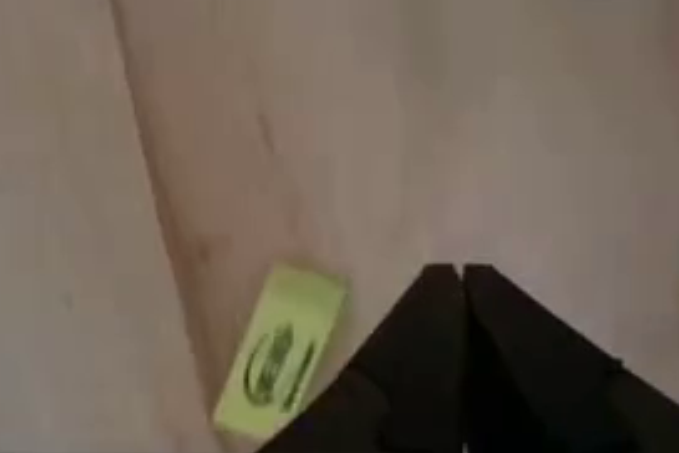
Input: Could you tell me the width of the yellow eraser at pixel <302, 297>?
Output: 2.0 centimetres.
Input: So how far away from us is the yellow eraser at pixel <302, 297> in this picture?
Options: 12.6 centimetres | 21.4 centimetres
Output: 21.4 centimetres
